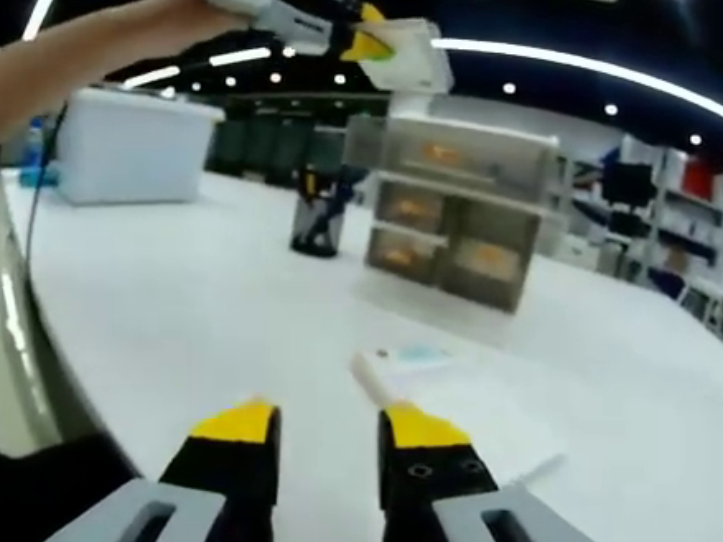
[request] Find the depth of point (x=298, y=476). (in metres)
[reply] Its depth is about 0.147 metres.
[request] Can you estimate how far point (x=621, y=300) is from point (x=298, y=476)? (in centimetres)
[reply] My estimate is 78.7 centimetres.
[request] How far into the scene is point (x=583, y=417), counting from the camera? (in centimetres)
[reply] Depth: 22.0 centimetres.
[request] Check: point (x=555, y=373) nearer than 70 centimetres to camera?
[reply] yes
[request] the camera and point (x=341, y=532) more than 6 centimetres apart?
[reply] yes
